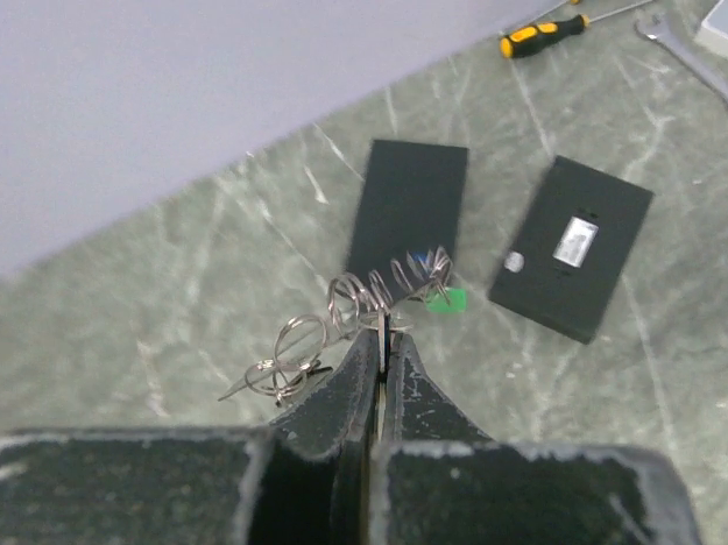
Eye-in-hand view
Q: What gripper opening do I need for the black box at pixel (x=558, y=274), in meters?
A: 0.097 m.
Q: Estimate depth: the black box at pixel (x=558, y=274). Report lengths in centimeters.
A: 45.3 cm.
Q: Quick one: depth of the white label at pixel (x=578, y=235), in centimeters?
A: 46.3 cm.
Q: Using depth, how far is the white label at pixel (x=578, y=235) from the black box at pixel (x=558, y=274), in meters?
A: 0.043 m.
